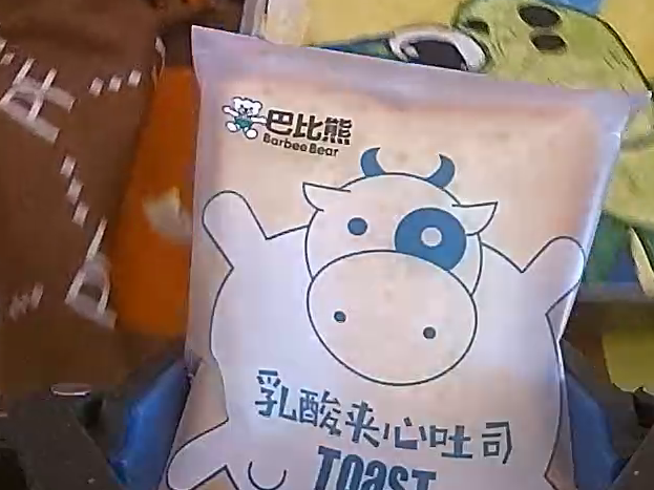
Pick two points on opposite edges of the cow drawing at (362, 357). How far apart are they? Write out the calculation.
Actual span ≈ 6.0 cm
Endpoints: (210, 355), (559, 360)
Span in pixels = √((559 - 210)² + (360 - 355)²) = 349 px
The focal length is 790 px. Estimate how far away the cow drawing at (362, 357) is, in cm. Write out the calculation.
Distance = focal length × actual span / span in pixels = 790 × 6.0 / 349 = 13.6 cm
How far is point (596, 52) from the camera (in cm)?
43.1
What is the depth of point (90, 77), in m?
0.30
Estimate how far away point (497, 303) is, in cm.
13.6
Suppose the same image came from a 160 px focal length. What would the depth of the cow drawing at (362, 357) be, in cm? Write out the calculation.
Distance = focal length × actual span / span in pixels = 160 × 6.0 / 349 = 2.8 cm
